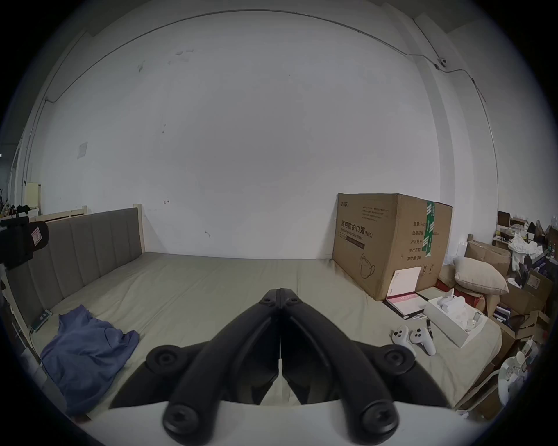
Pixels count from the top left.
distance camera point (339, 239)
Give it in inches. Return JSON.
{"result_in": 43.8}
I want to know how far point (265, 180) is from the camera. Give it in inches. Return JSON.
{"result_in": 42.8}
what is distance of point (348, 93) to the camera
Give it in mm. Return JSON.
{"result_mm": 1015}
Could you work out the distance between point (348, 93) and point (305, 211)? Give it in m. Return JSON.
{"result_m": 1.079}
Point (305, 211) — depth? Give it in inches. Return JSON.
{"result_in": 45.3}
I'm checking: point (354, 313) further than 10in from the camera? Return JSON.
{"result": true}
